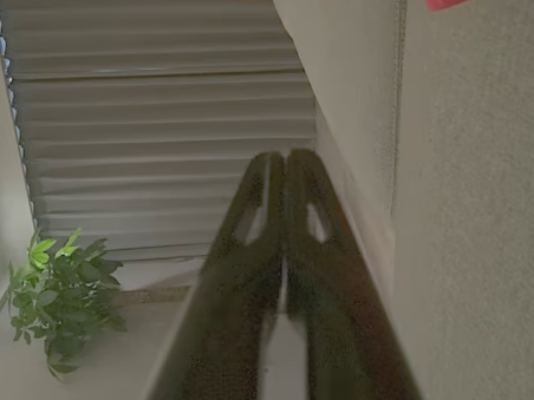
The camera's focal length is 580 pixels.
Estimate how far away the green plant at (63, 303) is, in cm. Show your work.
Physical size ≈ 55.6 cm
Edge pixels: (13, 307), (110, 301)
Apparent size = √((110 - 13)² + (307 - 301)²) = 97 px
Distance = focal length × physical size / apparent size = 580 × 55.6 / 97 = 332.5 cm
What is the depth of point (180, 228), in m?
4.329
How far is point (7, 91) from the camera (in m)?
3.844
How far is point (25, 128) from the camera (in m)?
3.974
